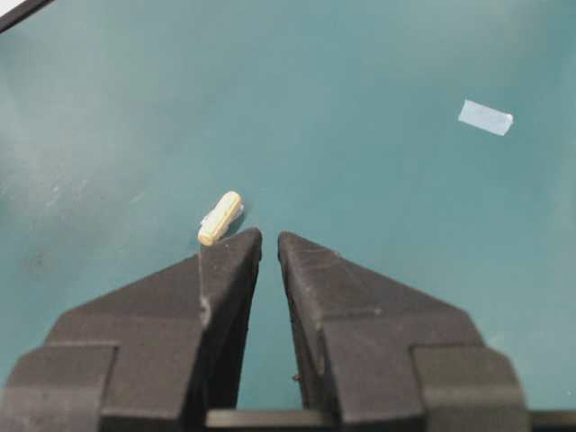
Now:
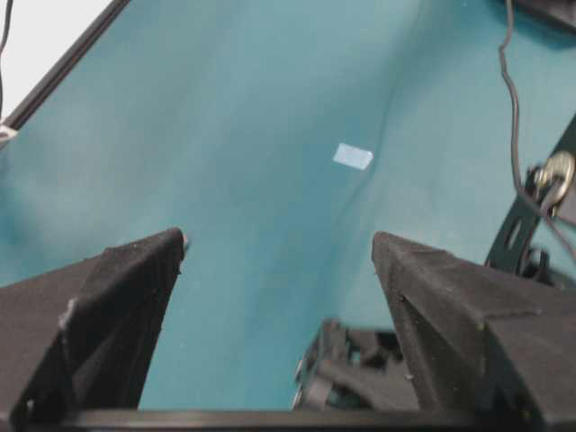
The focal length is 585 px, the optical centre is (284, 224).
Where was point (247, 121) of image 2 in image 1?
[332, 62]
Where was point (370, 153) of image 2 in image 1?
[509, 116]
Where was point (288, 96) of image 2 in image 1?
[387, 40]
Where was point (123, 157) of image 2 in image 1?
[151, 89]
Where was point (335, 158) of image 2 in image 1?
[461, 118]
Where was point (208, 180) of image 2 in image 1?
[275, 129]
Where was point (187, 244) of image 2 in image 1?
[241, 213]
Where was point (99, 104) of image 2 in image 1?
[123, 22]
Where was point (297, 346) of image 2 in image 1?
hidden
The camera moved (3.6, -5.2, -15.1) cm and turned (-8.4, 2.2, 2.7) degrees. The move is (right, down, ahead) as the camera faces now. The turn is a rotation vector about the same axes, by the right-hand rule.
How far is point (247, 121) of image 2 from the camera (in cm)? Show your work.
Match in image 1: (332, 62)
Lens distortion: small
Corrected for the turn = (332, 62) rotated by (8.4, -2.2, -2.7) degrees = (301, -36)
Disparity in y = -36 - 121 = -157 px
Pixels from centre = -36 - 224 = -260 px
Depth = (focal length × move down - pixels from centre × move ahead) / disparity = (585 × (-5.2) - (-260) × (-15.1)) / (-157) = (-3042 - 3926) / (-157) = -6968 / (-157) = 44.4 cm
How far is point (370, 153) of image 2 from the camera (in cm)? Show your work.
Match in image 1: (509, 116)
Lens distortion: small
Corrected for the turn = (509, 116) rotated by (8.4, -2.2, -2.7) degrees = (484, 16)
Disparity in y = 16 - 153 = -137 px
Pixels from centre = 16 - 224 = -208 px
Depth = (focal length × move down - pixels from centre × move ahead) / disparity = (585 × (-5.2) - (-208) × (-15.1)) / (-137) = (-3042 - 3140.8) / (-137) = -6182.8 / (-137) = 45.1 cm
